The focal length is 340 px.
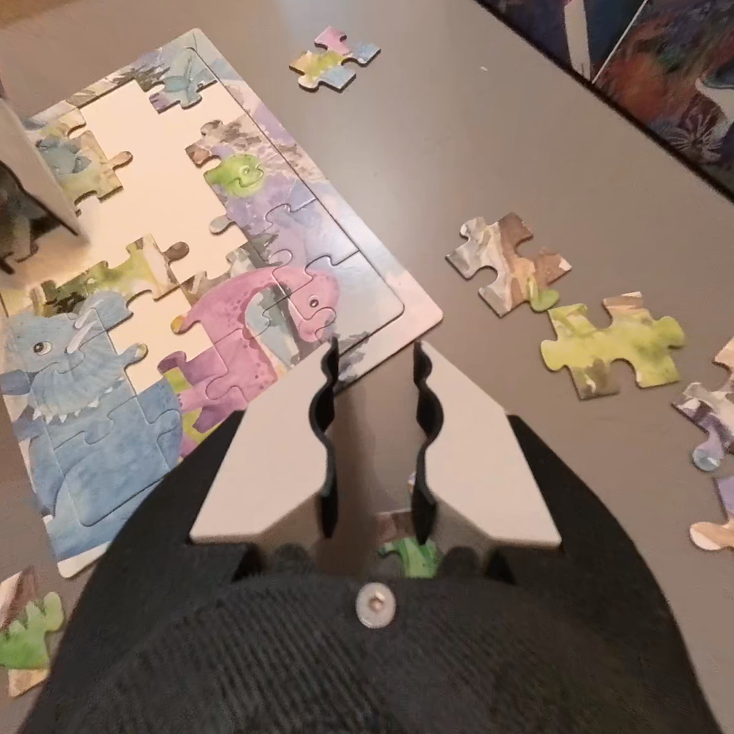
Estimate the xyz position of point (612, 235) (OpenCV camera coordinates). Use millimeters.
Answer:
(130, -69, 174)

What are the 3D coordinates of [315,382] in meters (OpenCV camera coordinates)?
(-0.016, 0.005, 0.105)

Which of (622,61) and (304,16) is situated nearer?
(622,61)

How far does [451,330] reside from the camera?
0.556ft

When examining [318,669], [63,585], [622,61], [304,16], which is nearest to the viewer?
[318,669]

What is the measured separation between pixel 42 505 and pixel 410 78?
323 mm

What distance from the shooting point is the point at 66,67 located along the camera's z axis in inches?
10.56

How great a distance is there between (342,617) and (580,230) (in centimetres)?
20.6

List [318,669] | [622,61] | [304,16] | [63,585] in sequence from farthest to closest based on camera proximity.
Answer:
[304,16], [622,61], [63,585], [318,669]

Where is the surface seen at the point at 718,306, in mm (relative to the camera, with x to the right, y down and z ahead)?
(169, -29, 156)

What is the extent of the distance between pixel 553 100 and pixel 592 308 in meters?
0.14

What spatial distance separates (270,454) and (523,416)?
12.0cm

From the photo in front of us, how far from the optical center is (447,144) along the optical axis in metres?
0.20

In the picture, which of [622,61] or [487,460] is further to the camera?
[622,61]

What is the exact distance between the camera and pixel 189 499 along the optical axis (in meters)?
0.07

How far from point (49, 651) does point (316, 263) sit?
21.4cm

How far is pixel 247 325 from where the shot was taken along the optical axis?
18.3cm

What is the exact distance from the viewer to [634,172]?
18.3cm

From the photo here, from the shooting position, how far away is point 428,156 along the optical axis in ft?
0.67

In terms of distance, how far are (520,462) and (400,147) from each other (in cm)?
20.5

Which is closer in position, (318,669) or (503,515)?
(318,669)

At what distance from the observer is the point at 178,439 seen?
168 millimetres

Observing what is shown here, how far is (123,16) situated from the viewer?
11.04 inches
